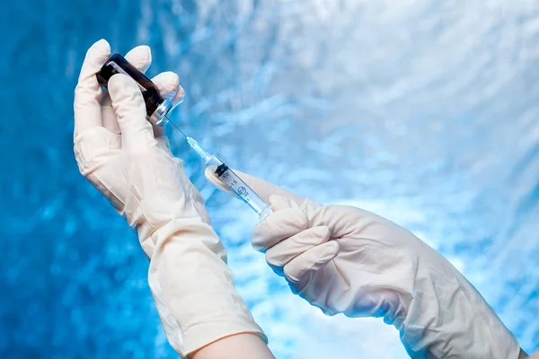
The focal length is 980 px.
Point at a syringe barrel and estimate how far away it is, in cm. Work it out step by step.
Location: (242, 190)
Edges: (216, 156), (269, 214)
Span in the image = sqrt((269 - 216)^2 + (214 - 156)^2) = 79 px
True span ≈ 5.7 cm
Depth = focal length * true span / span in the image = 980 * 5.7 / 79 = 70.7 cm
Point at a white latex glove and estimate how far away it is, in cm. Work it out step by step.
Location: (155, 205)
Edges: (88, 51), (217, 339)
Span in the image = sqrt((217 - 88)^2 + (339 - 51)^2) = 316 px
True span ≈ 21.4 cm
Depth = focal length * true span / span in the image = 980 * 21.4 / 316 = 66.4 cm
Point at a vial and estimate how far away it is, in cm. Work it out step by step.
Location: (144, 84)
Edges: (107, 60), (167, 118)
Span in the image = sqrt((167 - 107)^2 + (118 - 60)^2) = 83 px
True span ≈ 6.1 cm
Depth = focal length * true span / span in the image = 980 * 6.1 / 83 = 72.0 cm
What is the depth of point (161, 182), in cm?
66.7
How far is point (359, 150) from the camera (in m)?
0.917
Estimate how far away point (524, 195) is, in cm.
90.6
